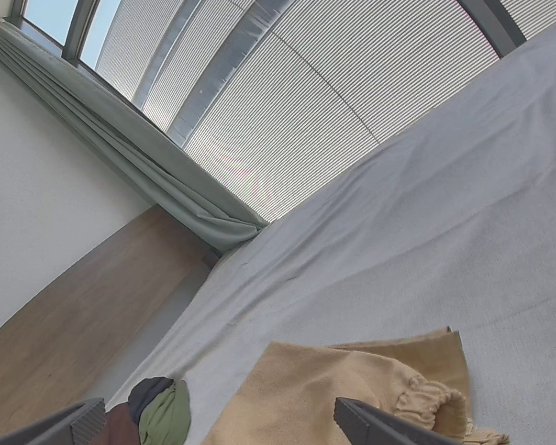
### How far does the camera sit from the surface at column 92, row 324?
69.6 centimeters.

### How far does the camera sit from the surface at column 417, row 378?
13.0 centimeters.

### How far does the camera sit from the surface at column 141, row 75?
109.1 centimeters.

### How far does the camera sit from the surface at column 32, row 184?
83.8 centimeters.

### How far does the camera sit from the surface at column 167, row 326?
91.4 centimeters.

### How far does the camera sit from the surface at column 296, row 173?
113.4 centimeters.

